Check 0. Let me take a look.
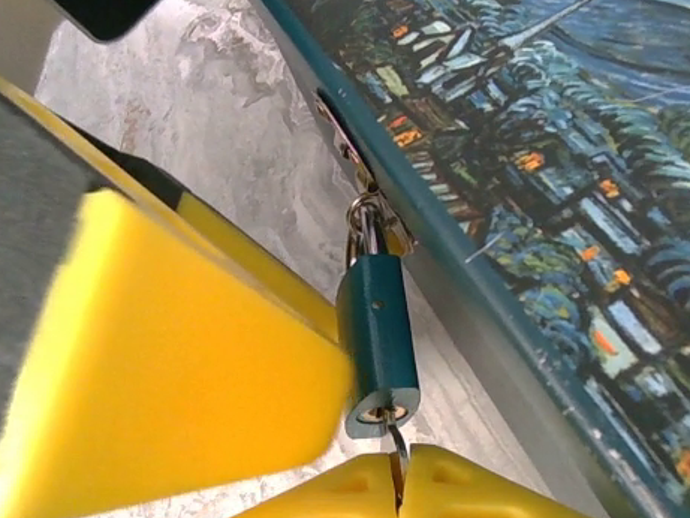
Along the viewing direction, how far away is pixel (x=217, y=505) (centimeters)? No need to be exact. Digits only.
19
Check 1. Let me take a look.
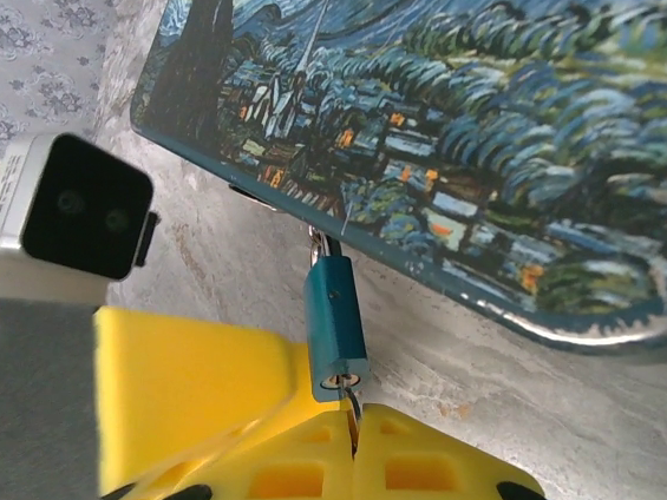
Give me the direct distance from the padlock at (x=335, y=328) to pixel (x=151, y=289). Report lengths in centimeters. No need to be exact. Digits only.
30
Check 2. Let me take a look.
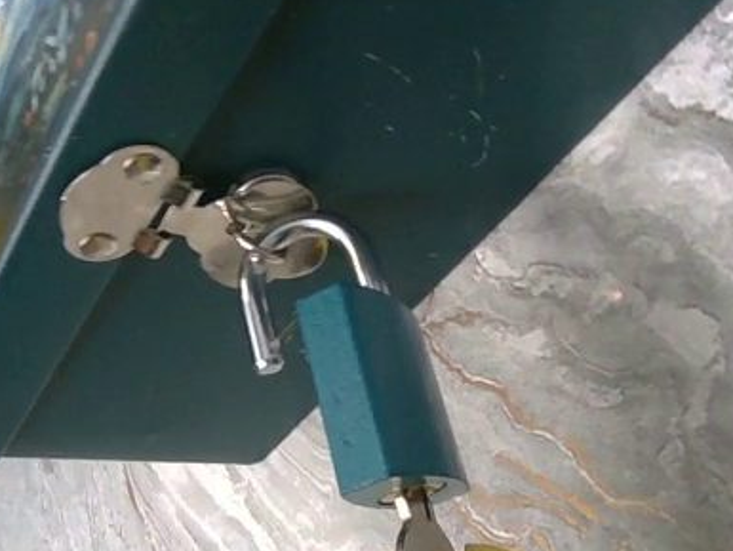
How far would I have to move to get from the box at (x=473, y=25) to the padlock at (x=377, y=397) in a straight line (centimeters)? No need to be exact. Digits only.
5
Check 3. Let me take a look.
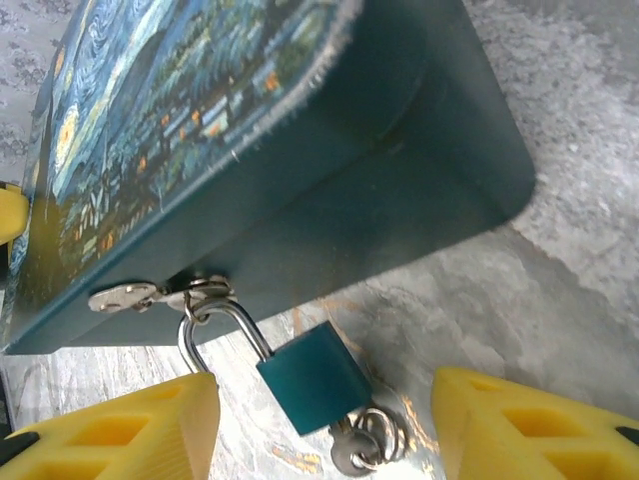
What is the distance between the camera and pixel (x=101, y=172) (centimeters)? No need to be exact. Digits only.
9
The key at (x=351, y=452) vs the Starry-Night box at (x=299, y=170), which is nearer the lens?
Starry-Night box
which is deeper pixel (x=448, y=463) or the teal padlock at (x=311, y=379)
teal padlock at (x=311, y=379)
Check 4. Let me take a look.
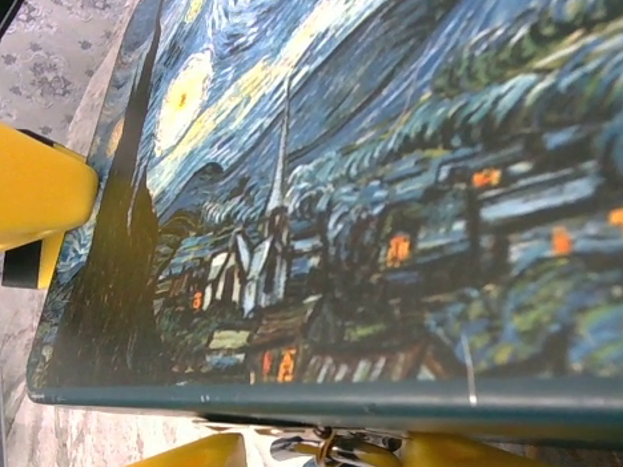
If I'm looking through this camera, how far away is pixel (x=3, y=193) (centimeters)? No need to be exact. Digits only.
12
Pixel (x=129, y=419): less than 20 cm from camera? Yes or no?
No.
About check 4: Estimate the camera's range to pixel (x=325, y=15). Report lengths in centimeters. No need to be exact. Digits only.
7
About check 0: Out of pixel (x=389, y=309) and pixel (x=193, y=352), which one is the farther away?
pixel (x=389, y=309)
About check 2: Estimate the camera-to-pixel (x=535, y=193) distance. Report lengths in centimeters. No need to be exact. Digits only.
13
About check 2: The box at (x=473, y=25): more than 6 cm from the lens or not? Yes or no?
Yes.
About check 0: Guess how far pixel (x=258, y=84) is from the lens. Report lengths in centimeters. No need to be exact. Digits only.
28
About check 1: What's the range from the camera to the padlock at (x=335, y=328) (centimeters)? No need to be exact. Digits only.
9
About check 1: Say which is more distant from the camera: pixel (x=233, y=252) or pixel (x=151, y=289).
pixel (x=151, y=289)
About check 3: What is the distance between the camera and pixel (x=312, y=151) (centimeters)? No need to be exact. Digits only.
5
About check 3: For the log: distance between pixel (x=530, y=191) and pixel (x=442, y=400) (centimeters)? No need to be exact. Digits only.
5
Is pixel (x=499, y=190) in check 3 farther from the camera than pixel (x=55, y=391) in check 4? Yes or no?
No.
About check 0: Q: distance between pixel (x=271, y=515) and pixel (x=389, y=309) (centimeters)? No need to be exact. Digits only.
4
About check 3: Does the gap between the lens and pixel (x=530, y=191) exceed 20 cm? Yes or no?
No.
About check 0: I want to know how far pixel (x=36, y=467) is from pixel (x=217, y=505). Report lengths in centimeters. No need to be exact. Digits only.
15
